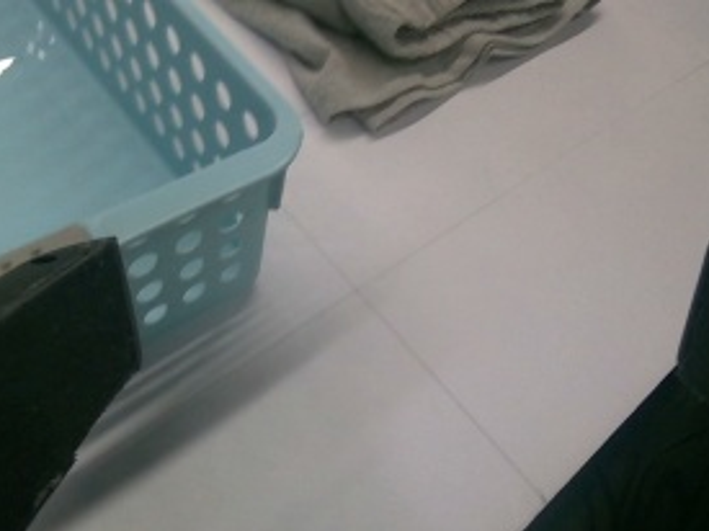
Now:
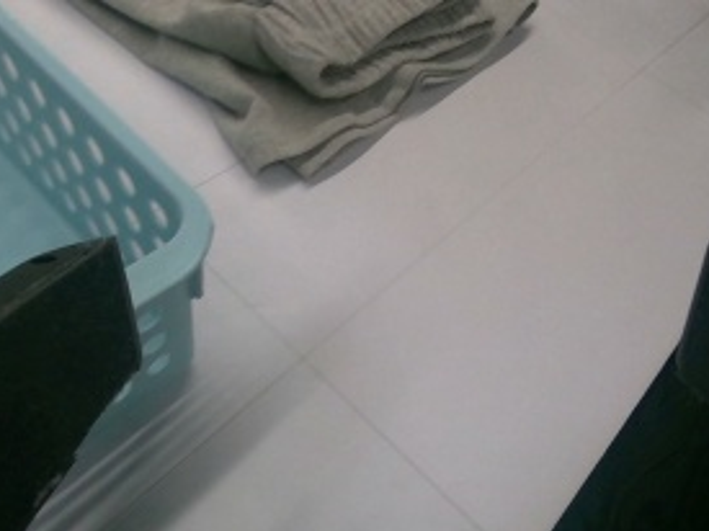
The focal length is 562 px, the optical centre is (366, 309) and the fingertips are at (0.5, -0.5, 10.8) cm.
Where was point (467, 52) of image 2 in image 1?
[535, 30]
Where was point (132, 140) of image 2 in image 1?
[236, 56]
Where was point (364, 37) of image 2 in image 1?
[439, 4]
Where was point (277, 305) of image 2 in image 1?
[335, 240]
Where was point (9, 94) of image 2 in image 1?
[119, 18]
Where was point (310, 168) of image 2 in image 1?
[377, 122]
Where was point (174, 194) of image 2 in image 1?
[269, 103]
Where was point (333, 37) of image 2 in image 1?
[410, 1]
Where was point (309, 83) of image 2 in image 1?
[384, 41]
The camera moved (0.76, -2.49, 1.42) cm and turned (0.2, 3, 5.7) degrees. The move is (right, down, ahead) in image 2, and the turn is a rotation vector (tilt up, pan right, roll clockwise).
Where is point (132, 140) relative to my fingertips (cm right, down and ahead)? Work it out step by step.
Same point in image 1: (236, 56)
Lens distortion: small
Without the rotation = (236, 56) rotated by (-0.2, -3, -5.7) degrees = (180, 70)
Disparity in y = 70 − 140 = -70 px
Pixels from centre = 70 − 309 = -239 px
Depth = (focal length × move down − pixels from centre × move ahead) ÷ disparity = (562 × (-2.49) − (-239) × 1.42) ÷ (-70) = (-1399.38 − (-339.38)) ÷ (-70) = -1060 ÷ (-70) = 15.1 cm
Right of the camera = (x − centre x) × depth ÷ focal length = (132 − 366) × 15.1 ÷ 562 = -6.3 cm
Down from the camera = (y − centre y) × depth ÷ focal length = (140 − 309) × 15.1 ÷ 562 = -4.5 cm
From the fingertips = (right, down, depth) − fingertips = (-6.3, -4.5, 15.1) − (0.5, -0.5, 10.8) = (-6.8, -4.0, 4.3) cm
Between the fingers? no
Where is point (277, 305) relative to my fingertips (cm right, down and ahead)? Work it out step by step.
Same point in image 1: (335, 240)
Lens distortion: small
Without the rotation = (335, 240) rotated by (-0.2, -3, -5.7) degrees = (299, 247)
Disparity in y = 247 − 305 = -58 px
Pixels from centre = 247 − 309 = -62 px
Depth = (focal length × move down − pixels from centre × move ahead) ÷ disparity = (562 × (-2.49) − (-62) × 1.42) ÷ (-58) = (-1399.38 − (-88.04)) ÷ (-58) = -1311.34 ÷ (-58) = 22.6 cm
Right of the camera = (x − centre x) × depth ÷ focal length = (277 − 366) × 22.6 ÷ 562 = -3.6 cm
Down from the camera = (y − centre y) × depth ÷ focal length = (305 − 309) × 22.6 ÷ 562 = -0.2 cm
From the fingertips = (right, down, depth) − fingertips = (-3.6, -0.2, 22.6) − (0.5, -0.5, 10.8) = (-4.1, 0.3, 11.8) cm
Between the fingers? no
